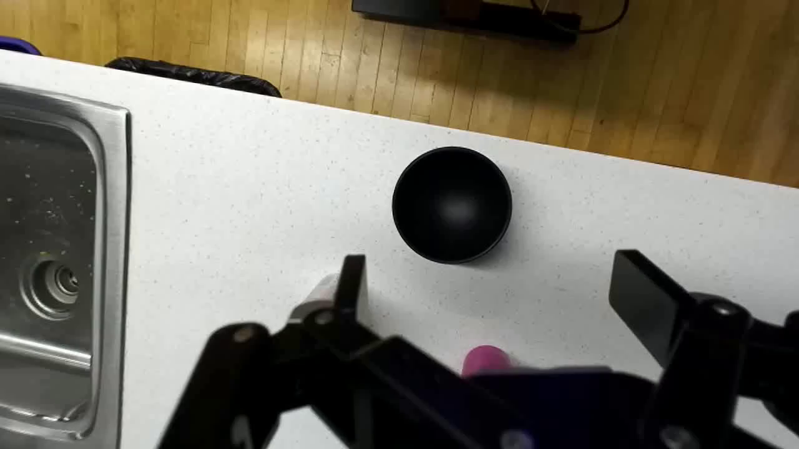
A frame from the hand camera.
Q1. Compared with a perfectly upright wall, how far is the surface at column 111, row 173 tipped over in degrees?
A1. 89 deg.

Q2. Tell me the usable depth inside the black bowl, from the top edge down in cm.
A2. 5.3 centimeters.

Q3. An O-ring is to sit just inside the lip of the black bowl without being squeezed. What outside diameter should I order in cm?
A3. 11.2 centimeters.

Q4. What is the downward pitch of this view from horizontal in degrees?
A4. 78 deg.

